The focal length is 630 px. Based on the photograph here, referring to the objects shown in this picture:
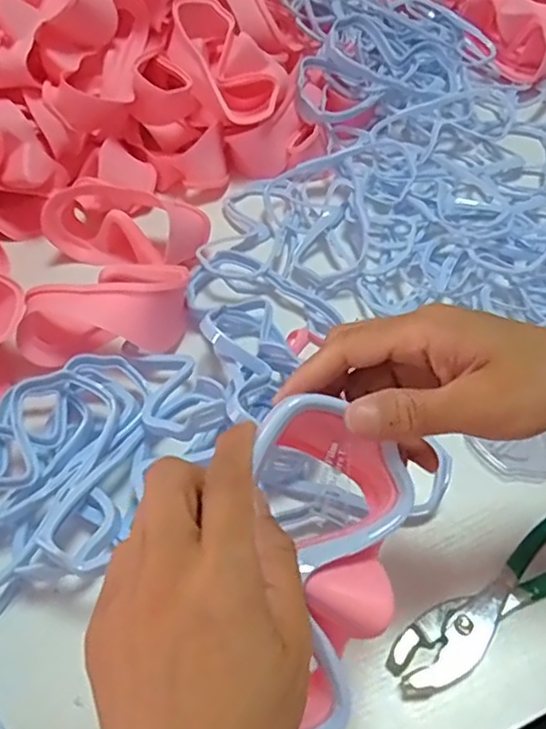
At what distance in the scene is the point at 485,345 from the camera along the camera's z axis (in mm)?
261

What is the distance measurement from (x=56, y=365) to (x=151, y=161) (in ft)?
0.770

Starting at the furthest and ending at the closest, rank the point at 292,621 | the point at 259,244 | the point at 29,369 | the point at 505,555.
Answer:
the point at 259,244, the point at 29,369, the point at 505,555, the point at 292,621

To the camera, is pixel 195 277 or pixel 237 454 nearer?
pixel 237 454

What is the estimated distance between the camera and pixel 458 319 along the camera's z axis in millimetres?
269

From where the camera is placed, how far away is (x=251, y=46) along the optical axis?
1.944 ft

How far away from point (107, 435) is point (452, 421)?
0.285m

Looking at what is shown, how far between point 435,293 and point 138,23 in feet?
1.359

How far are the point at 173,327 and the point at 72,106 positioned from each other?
0.240 metres

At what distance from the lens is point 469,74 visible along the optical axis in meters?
0.670

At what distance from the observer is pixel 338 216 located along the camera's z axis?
1.935ft

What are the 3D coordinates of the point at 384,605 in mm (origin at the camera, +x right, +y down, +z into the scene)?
(46, 97, 265)

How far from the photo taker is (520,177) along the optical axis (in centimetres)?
62.4

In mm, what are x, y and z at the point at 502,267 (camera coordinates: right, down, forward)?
(203, -86, 541)

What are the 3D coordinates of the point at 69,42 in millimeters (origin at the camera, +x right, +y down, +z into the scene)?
(-196, -312, 599)

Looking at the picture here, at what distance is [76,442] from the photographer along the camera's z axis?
0.482 meters

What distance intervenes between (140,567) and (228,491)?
0.040m

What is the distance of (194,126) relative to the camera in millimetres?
656

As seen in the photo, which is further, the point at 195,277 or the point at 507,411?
the point at 195,277

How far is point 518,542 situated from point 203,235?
14.37 inches

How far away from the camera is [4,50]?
56.3 cm

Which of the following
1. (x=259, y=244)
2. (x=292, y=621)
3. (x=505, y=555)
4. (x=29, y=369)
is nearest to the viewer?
(x=292, y=621)

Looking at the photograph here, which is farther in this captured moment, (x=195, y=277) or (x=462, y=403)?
(x=195, y=277)
